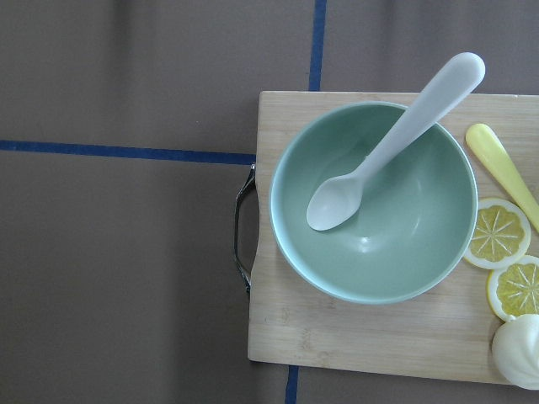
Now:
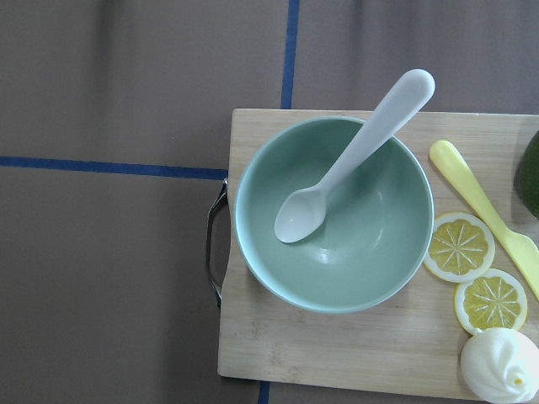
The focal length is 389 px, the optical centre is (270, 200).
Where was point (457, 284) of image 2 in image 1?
[491, 271]
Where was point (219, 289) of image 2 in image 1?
[248, 275]
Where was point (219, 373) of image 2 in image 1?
[249, 357]
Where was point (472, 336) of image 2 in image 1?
[504, 322]
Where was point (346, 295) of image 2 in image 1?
[383, 284]
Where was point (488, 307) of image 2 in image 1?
[522, 294]
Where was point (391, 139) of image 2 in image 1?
[434, 125]
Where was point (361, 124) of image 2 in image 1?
[403, 110]
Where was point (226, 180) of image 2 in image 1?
[253, 165]
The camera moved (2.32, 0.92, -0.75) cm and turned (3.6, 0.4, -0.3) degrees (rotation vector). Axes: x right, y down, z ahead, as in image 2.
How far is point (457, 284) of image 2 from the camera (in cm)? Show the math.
In image 1: (491, 271)
Lens distortion: small
Corrected for the turn = (491, 271) rotated by (-3.6, -0.4, 0.3) degrees = (490, 297)
Disparity in x = 490 − 457 = 33 px
Pixels from centre = 490 − 270 = 220 px
Depth = (focal length × move right − pixels from centre × move ahead) / disparity = (389 × 2.32 − 220 × (-0.75)) / 33 = (902.48 − (-165)) / 33 = 1067.48 / 33 = 32.3 cm
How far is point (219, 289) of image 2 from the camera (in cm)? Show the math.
In image 1: (248, 275)
Lens distortion: small
Corrected for the turn = (248, 275) rotated by (-3.6, -0.4, 0.3) degrees = (244, 301)
Disparity in x = 244 − 219 = 25 px
Pixels from centre = 244 − 270 = -26 px
Depth = (focal length × move right − pixels from centre × move ahead) / disparity = (389 × 2.32 − (-26) × (-0.75)) / 25 = (902.48 − 19.5) / 25 = 882.98 / 25 = 35.3 cm
